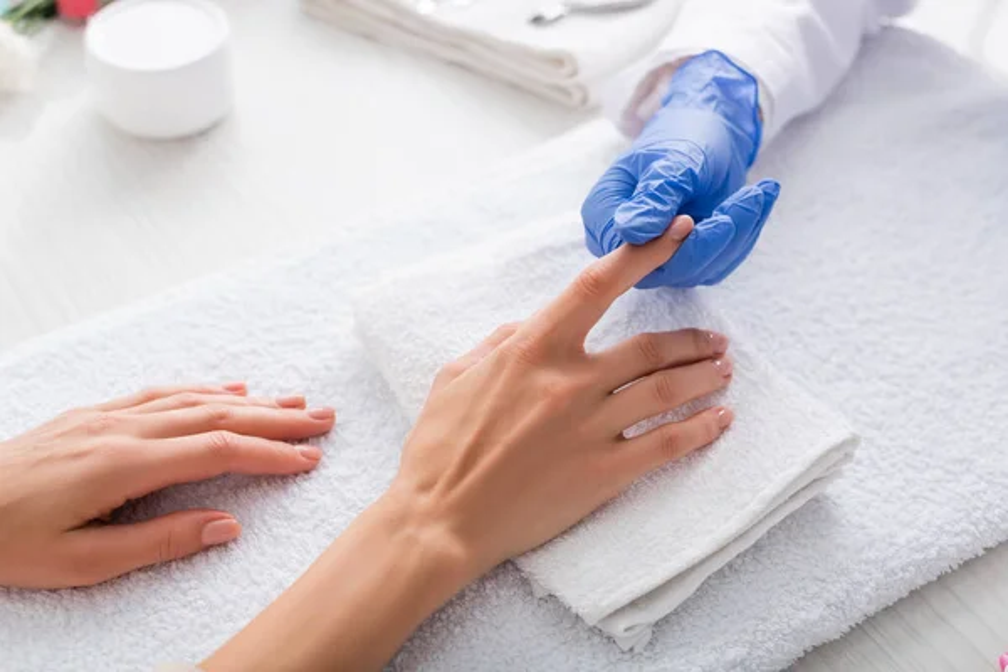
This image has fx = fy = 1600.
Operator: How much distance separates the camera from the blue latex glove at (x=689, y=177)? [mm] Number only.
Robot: 814
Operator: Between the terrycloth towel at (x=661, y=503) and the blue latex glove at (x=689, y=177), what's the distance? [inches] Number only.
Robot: 6.8
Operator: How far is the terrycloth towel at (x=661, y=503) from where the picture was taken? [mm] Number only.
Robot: 753
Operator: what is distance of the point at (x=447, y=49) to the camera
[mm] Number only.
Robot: 1054
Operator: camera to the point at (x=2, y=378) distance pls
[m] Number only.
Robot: 0.830
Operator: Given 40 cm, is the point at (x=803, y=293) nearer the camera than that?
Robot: Nope
